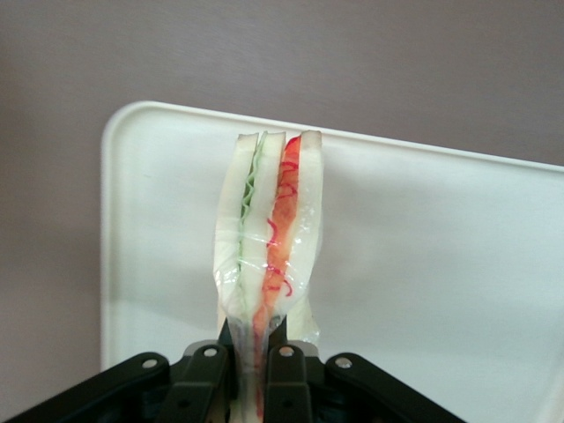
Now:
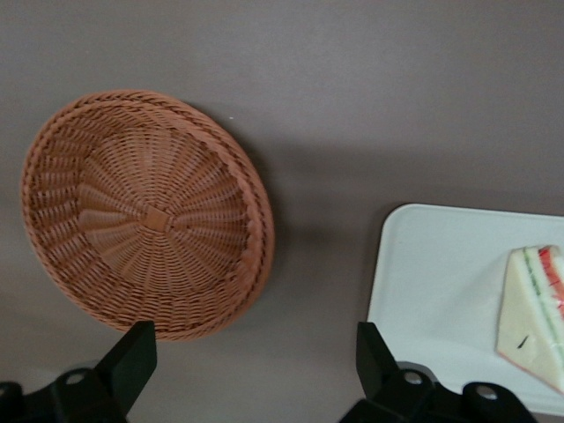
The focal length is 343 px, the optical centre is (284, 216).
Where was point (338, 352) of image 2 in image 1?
[77, 363]
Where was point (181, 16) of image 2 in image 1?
out of view
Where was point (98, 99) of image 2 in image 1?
out of view
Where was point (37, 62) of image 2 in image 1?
out of view
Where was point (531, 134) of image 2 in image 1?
out of view
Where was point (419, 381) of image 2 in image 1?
on the gripper
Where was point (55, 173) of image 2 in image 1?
out of view
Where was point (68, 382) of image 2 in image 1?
on the gripper
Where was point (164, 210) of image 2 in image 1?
out of view
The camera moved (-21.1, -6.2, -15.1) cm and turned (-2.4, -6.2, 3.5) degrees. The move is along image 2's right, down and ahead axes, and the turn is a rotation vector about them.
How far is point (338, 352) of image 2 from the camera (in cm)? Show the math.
Same point in image 1: (77, 363)
Lens distortion: small
Without the rotation = (77, 363) rotated by (2.4, 6.2, -3.5) degrees = (136, 349)
Parallax in x = 136 − 338 = -202 px
Pixels from centre = 136 − 284 = -148 px
Depth = (focal length × move right − pixels from centre × move ahead) / parallax = (343 × (-21.1) − (-148) × (-15.1)) / (-202) = (-7237.3 − 2234.8) / (-202) = -9472.1 / (-202) = 46.9 cm
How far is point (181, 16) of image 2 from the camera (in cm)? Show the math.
Same point in image 1: out of view, so can't triangulate
Depth by eye ≈ 35.4 cm
